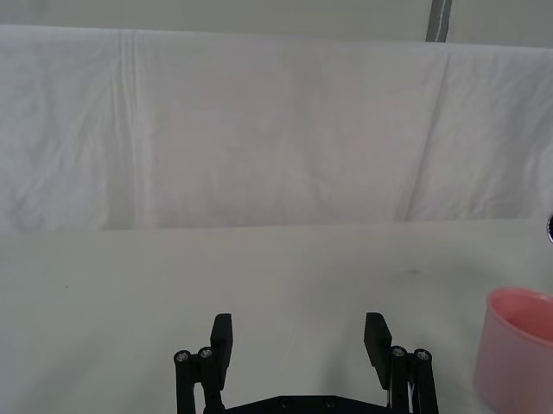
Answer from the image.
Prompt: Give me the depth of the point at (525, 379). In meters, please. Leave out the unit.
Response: 0.248

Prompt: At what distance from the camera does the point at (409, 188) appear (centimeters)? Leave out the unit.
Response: 63.7

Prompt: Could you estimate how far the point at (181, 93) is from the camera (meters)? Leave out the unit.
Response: 0.517

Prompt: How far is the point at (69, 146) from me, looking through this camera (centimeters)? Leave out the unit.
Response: 53.3

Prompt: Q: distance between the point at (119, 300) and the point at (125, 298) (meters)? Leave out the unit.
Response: 0.007

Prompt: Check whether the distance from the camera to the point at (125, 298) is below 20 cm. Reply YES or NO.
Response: NO

